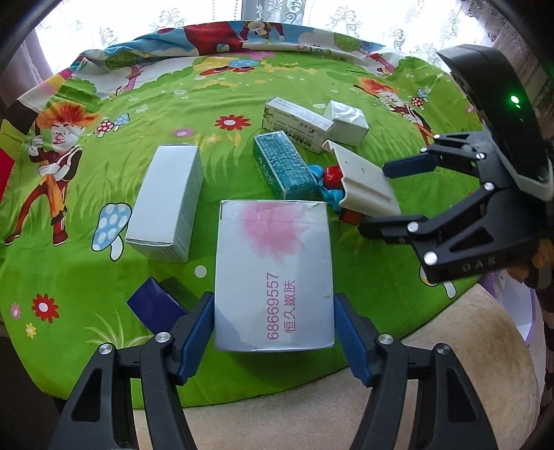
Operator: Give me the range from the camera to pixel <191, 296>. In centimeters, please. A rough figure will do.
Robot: It's 15cm away.
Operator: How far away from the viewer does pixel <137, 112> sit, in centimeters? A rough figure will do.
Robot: It's roughly 22cm from the lens.
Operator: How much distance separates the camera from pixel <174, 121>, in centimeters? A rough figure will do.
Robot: It's about 21cm away.
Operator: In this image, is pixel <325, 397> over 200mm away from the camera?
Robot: No
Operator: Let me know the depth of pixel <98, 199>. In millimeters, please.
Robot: 167mm, roughly.
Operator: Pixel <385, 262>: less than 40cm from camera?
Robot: Yes
